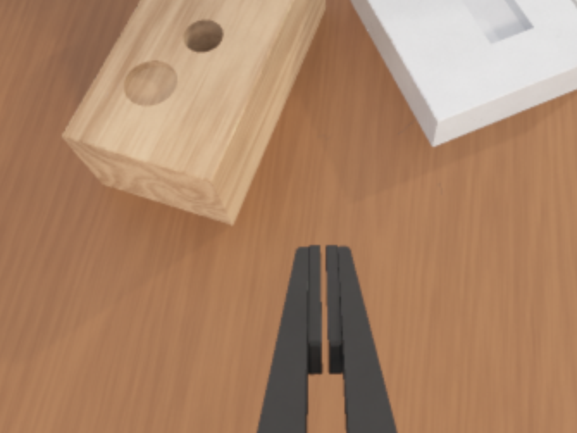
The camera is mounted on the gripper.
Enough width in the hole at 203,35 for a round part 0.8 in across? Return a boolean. false
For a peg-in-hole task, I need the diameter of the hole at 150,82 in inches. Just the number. 0.7
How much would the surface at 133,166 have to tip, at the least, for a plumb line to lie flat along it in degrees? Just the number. 1
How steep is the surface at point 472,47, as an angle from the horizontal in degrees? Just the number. 0
